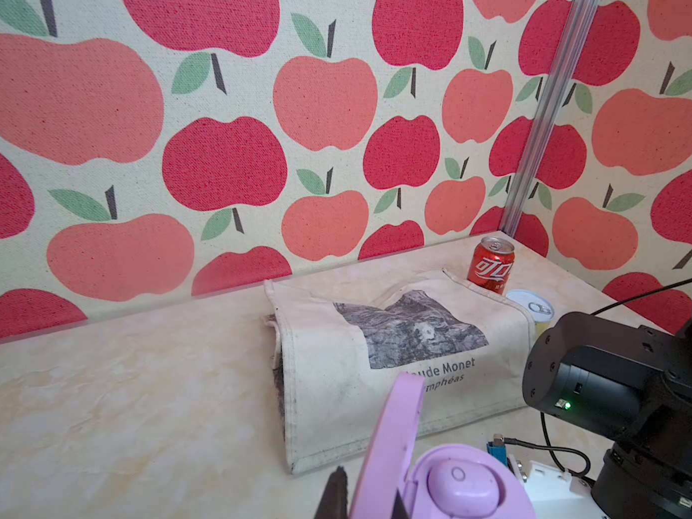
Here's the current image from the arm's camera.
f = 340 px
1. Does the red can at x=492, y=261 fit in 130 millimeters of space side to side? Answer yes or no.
Yes
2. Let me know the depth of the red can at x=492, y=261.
Approximately 545 millimeters
